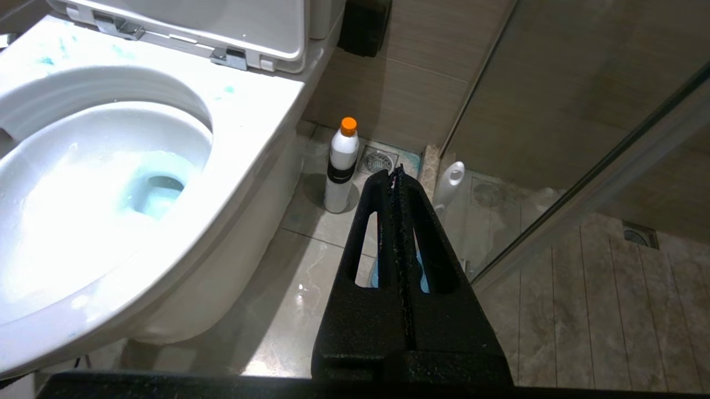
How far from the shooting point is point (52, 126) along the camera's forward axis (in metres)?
0.508

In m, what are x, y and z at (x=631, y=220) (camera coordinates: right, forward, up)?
(0.791, 1.015, -0.060)

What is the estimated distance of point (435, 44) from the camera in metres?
0.771

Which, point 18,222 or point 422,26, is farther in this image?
point 422,26

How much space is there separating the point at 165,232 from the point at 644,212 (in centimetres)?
117.1

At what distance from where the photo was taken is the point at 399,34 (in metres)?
0.778

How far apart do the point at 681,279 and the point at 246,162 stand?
44.19 inches

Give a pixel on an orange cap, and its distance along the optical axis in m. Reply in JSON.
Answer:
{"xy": [348, 126], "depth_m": 0.696}

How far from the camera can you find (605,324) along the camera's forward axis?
32.03 inches

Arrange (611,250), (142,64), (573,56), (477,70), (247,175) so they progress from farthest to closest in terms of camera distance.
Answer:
(611,250) > (477,70) > (573,56) > (142,64) > (247,175)

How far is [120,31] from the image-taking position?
0.517m

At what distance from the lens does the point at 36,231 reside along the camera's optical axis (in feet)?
1.549

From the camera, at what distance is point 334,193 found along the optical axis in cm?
82.5

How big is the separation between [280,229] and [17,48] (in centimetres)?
54.3

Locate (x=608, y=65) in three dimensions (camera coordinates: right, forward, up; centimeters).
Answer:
(49.0, 68.6, 26.2)

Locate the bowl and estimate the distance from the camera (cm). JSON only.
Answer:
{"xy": [249, 111], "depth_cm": 48.9}

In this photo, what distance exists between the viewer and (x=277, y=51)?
498mm

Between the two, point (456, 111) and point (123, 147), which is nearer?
point (123, 147)

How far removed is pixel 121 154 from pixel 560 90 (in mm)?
849
